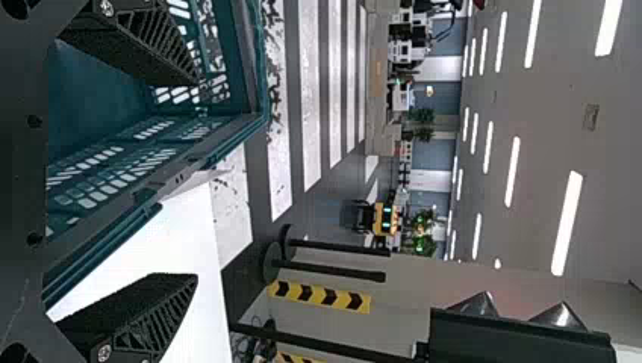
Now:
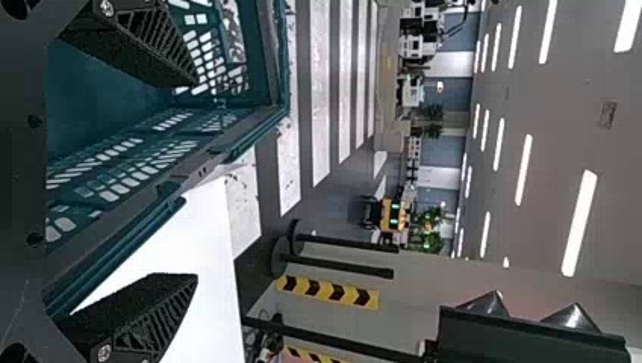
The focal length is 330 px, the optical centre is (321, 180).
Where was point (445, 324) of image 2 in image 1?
[436, 326]
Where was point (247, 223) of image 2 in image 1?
[238, 229]
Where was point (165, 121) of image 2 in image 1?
[147, 130]
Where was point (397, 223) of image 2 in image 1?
[389, 226]
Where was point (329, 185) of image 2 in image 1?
[320, 190]
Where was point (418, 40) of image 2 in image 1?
[407, 45]
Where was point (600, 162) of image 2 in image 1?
[585, 162]
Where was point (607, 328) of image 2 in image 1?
[594, 326]
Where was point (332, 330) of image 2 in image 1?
[325, 335]
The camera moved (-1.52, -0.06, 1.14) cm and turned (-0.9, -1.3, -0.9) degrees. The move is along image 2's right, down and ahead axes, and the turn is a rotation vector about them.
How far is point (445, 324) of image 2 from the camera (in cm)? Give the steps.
Match in image 1: (436, 326)
Lens distortion: small
Without the rotation = (436, 326) rotated by (0.9, 1.3, 0.9) degrees = (441, 323)
Disparity in x = 441 - 445 = -4 px, too small to triangulate
Depth ~ 151.4 cm
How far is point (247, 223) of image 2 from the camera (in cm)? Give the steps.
Match in image 1: (238, 229)
Lens distortion: small
Without the rotation = (238, 229) rotated by (0.9, 1.3, 0.9) degrees = (245, 222)
Disparity in x = 245 - 247 = -2 px, too small to triangulate
Depth ~ 208.7 cm
